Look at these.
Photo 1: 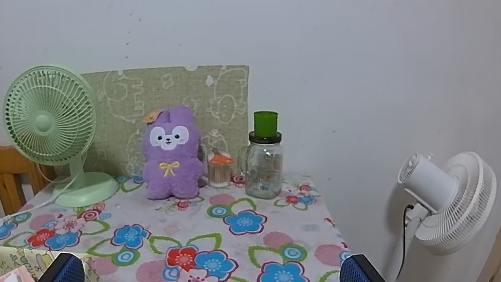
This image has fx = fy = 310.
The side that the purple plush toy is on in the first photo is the left.
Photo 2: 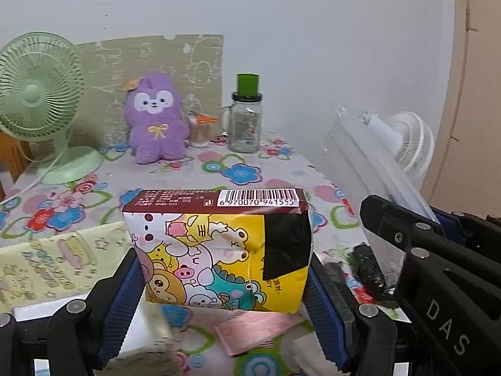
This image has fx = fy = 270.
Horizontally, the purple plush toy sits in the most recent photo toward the left.
